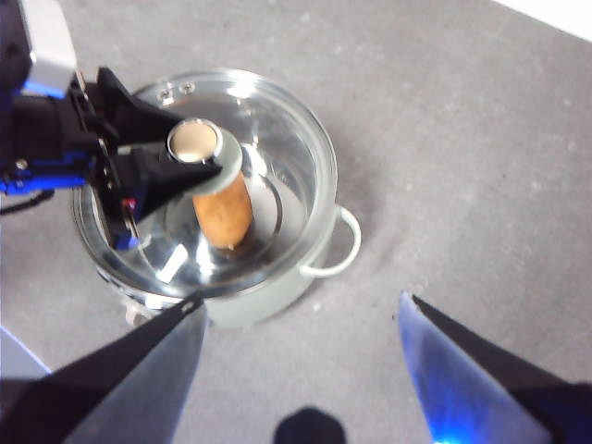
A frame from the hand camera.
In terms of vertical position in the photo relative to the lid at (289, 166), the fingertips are further down.
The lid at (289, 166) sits 317 millimetres from the gripper's fingertips.
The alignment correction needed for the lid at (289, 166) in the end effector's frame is 14 millimetres to the left and 33 millimetres down.
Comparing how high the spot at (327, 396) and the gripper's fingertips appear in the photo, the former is lower.
